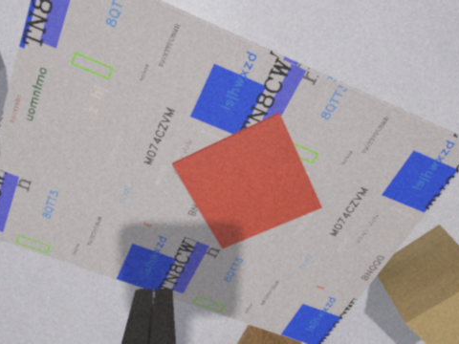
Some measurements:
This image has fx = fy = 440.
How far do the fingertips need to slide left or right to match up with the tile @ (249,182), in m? My estimate is 0.04 metres to the right.
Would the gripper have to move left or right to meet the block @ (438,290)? Right, judging by the image.
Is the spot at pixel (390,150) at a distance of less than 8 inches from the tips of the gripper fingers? yep
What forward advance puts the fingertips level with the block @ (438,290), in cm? 4 centimetres forward.
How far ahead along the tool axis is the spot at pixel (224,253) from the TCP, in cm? I'd say 6 centimetres.
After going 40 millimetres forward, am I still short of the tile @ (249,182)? yep
